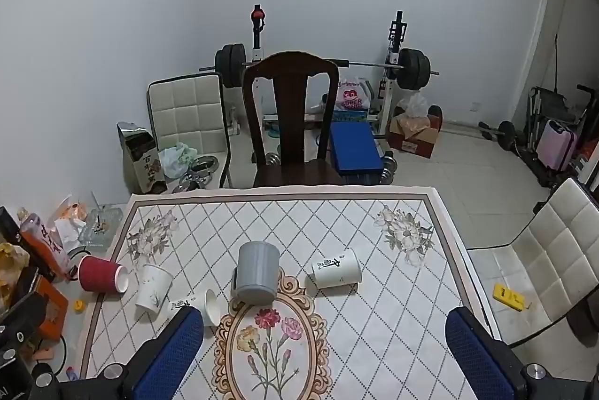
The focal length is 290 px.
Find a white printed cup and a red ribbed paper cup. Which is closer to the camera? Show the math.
White printed cup: at (340, 270), depth ≈ 55.9 cm
Red ribbed paper cup: at (97, 274), depth ≈ 48.8 cm
Depths: 48.8 < 55.9
Closer to the camera: red ribbed paper cup
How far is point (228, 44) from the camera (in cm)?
167.8
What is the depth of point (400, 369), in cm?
48.1
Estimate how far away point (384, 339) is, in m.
0.522
